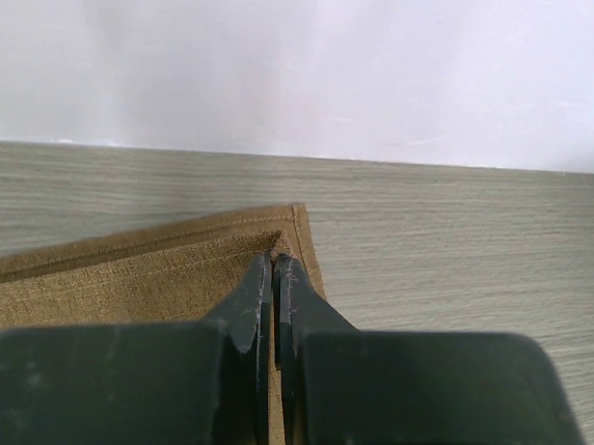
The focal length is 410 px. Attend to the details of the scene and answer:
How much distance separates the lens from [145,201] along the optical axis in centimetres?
24.1

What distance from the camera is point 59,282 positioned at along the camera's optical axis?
0.21 metres

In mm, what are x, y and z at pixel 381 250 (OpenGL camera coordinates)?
(58, -19, -283)

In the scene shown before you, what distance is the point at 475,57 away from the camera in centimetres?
18.2

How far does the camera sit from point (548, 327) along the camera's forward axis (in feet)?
1.02

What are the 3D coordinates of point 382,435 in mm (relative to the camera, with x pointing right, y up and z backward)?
(6, -15, -30)

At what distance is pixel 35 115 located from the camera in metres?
0.20

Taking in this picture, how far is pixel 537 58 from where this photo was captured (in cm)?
18.5

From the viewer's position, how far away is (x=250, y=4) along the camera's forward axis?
0.460ft

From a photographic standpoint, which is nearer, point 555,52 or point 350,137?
point 555,52

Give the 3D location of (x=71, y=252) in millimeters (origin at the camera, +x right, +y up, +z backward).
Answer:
(-125, -17, -220)

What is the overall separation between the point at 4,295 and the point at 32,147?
8.4cm

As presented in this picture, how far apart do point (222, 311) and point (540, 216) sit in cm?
32.7

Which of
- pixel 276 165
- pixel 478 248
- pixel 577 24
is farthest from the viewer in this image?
pixel 478 248

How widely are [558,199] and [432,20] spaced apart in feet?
0.86

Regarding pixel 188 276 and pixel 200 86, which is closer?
pixel 200 86

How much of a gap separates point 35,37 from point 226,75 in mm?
74

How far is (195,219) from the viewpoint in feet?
0.81

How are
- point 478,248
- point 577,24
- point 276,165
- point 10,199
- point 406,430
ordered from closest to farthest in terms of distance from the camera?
point 406,430 < point 577,24 < point 10,199 < point 276,165 < point 478,248

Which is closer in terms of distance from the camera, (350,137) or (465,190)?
(350,137)

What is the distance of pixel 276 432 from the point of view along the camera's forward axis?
0.295ft

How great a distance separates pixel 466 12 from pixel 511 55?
4.4 cm

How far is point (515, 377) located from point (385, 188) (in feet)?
0.89
